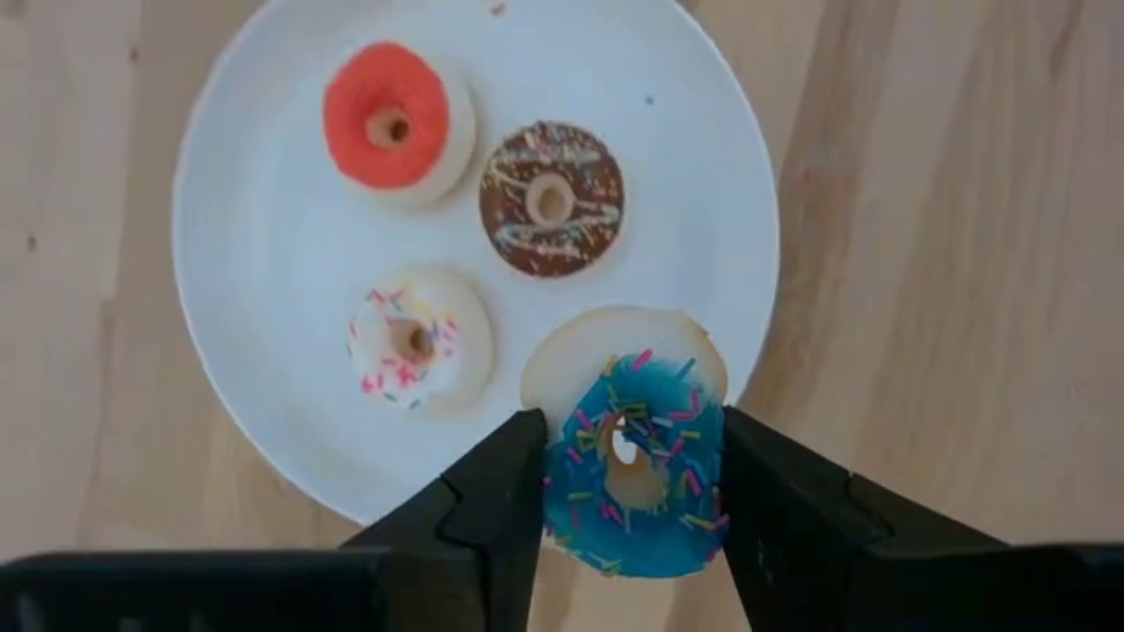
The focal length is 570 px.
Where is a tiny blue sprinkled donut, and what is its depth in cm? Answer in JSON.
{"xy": [636, 466], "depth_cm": 9.7}
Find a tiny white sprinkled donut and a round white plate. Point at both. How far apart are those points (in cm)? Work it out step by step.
Tiny white sprinkled donut: at (410, 337), depth ≈ 19.1 cm
Round white plate: at (264, 229), depth ≈ 20.1 cm
Offset in the image plane ≈ 6.7 cm
Depth offset = 20.1 - 19.1 = 1.0 cm
Total distance = sqrt(offset in the image plane^2 + depth offset^2) = sqrt(6.7^2 + 1.0^2) = 6.8 cm
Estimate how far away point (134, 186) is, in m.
0.21
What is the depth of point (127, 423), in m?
0.23
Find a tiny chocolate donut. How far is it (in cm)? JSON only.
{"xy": [552, 199], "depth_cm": 18.0}
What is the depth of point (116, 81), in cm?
20.8
